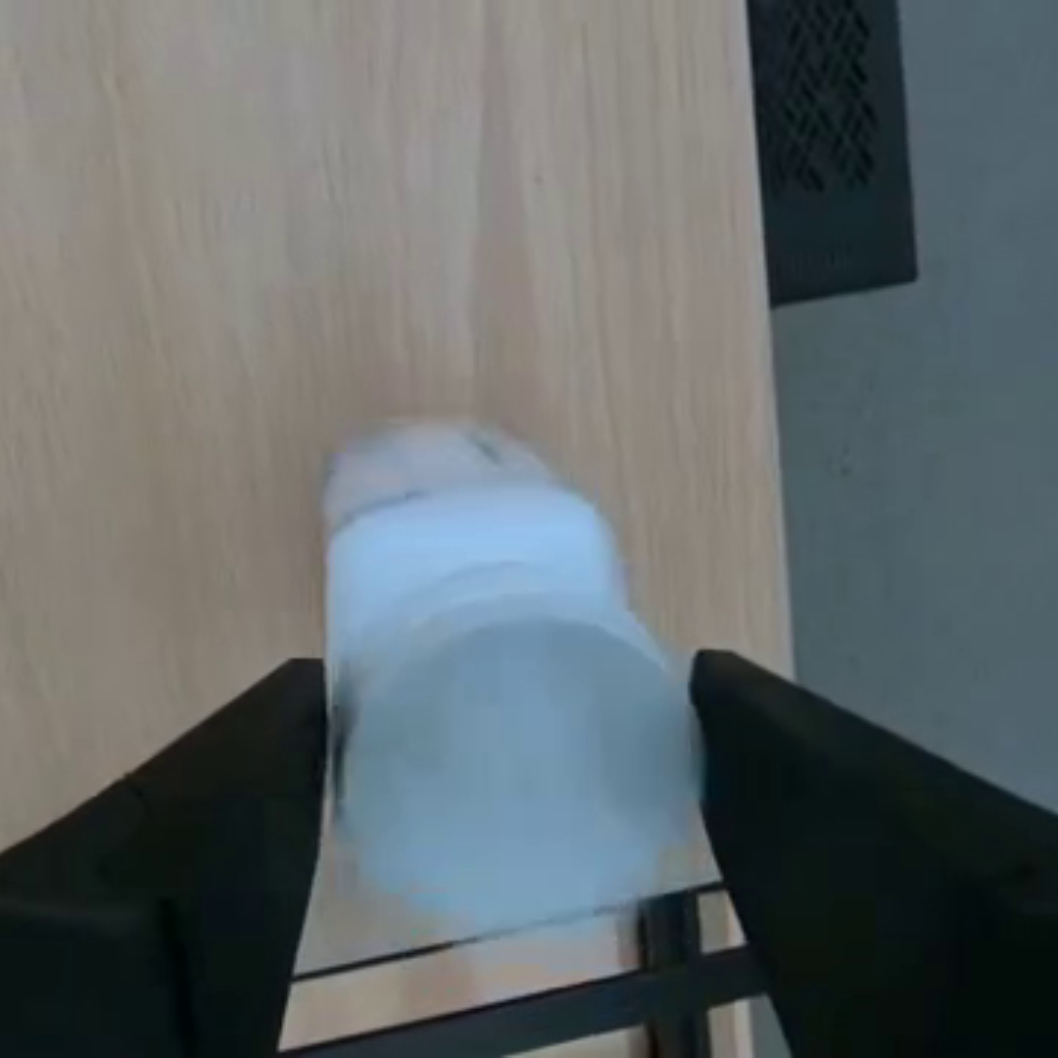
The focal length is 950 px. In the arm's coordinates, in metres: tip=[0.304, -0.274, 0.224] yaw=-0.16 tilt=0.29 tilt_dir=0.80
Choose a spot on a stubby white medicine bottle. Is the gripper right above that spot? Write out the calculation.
Stubby white medicine bottle: at (477, 692)
Where the gripper would land: (505, 698)
Gap right in the picture: about -0.007 m
Gap up in the picture: about 0.006 m
Picture right, in the arm's axes = (cos(yaw), sin(yaw)) = (cos(-0.16), sin(-0.16)) = (0.987, -0.159)
Picture up, in the arm's axes = (-sin(yaw), cos(yaw)) = (0.159, 0.987)
Move = gap right * picture right + gap up * picture up = -0.007 * (0.987, -0.159) + 0.006 * (0.159, 0.987) = (-0.006, 0.007) m
Target = tip + move = (0.304, -0.274) + (-0.006, 0.007) = (0.298, -0.267) m
Distance to move = sqrt((-0.006)^2 + 0.007^2) = 0.009 m
Lined up (within 0.02 m)? 0.009 < 0.02, so yes
